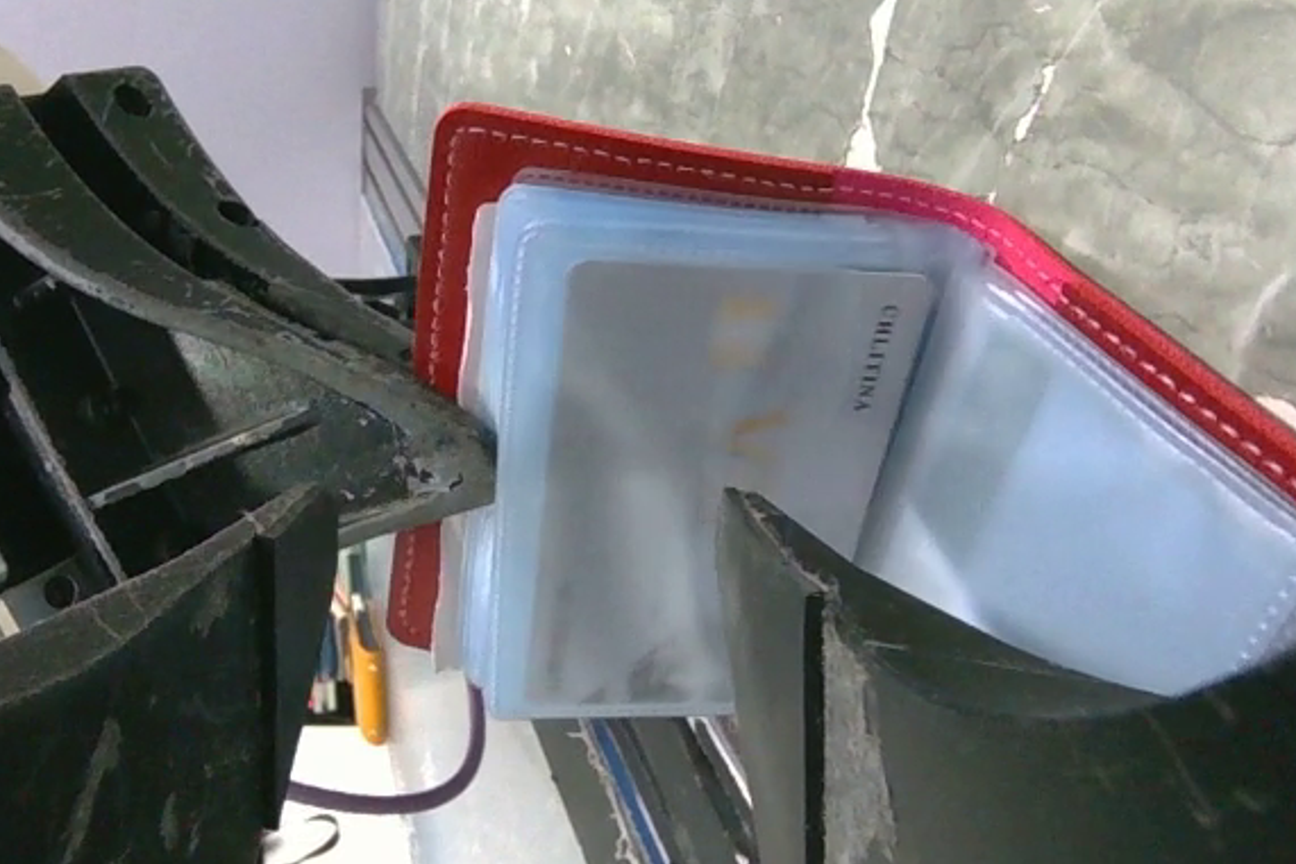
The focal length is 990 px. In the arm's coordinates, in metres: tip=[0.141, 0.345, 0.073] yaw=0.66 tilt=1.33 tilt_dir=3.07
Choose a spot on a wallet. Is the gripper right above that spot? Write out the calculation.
Wallet: at (1049, 311)
Going straight down, the gripper lands at: (621, 502)
Offset right in the image ≈ 0.039 m
Offset up in the image ≈ 0.032 m
Image right, in the arm's axes = (cos(yaw), sin(yaw)) = (cos(0.66), sin(0.66)) = (0.790, 0.613)
Image up, in the arm's axes = (-sin(yaw), cos(yaw)) = (-0.613, 0.790)
Move = offset right × image right + offset up × image up = 0.039 × (0.790, 0.613) + 0.032 × (-0.613, 0.790) = (0.011, 0.049) m
Target = tip + move = (0.141, 0.345) + (0.011, 0.049) = (0.152, 0.394) m
Length of the move = √(0.011² + 0.049²) = 0.050 m
Lined up (within 0.02 m)? 0.050 ≥ 0.02, so no
